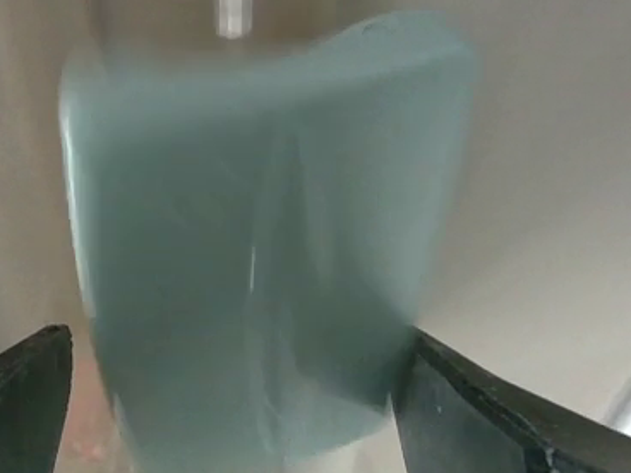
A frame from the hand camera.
How broad is the green latch (mm)? Just the number. -> 62
Give me the depth of the green latch. (in mm) Just the number. -> 110
